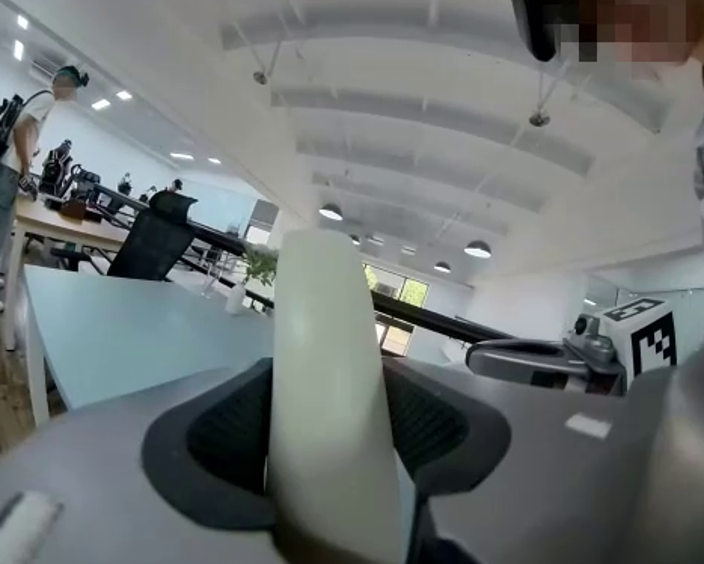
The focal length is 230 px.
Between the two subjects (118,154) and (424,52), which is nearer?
(424,52)

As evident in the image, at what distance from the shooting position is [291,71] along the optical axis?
2.361 m

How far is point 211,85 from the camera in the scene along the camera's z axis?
2.072 metres

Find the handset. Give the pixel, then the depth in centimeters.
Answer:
[327, 407], 9.7 centimeters

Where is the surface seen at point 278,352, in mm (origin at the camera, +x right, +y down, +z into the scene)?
(-35, 35, 106)

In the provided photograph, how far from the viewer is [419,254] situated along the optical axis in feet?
20.742

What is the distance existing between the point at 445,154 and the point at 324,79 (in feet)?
7.666

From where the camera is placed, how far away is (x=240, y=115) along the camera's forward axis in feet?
9.167

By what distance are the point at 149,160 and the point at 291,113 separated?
131.25 inches

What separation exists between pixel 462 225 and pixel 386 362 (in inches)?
232.64

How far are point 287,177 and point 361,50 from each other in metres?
3.282

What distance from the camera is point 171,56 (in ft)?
4.434

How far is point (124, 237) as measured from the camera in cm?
102.0

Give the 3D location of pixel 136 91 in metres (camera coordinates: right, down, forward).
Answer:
(-2.323, -2.018, 1.269)

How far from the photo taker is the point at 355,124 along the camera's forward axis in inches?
132.21

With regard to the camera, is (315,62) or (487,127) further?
(487,127)

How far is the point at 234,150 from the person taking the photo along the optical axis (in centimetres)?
305.0

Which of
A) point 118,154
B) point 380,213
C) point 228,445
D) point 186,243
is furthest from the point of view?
point 380,213
